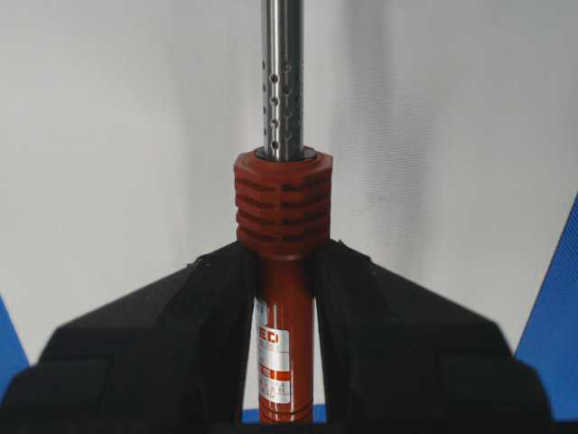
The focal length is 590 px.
Depth-wise, the iron near (x=286, y=270) or the spot at (x=557, y=369): which comes first? Format: JSON

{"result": "iron near (x=286, y=270)"}

is the spot at (x=438, y=237) nearer to camera compared to the spot at (x=270, y=226)
Format: JSON

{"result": false}

What depth does the camera see the spot at (x=26, y=20) at? Answer in m. Format: JSON

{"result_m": 0.166}

Quick one: depth of the spot at (x=346, y=257)? Answer in m. Format: JSON

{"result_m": 0.128}

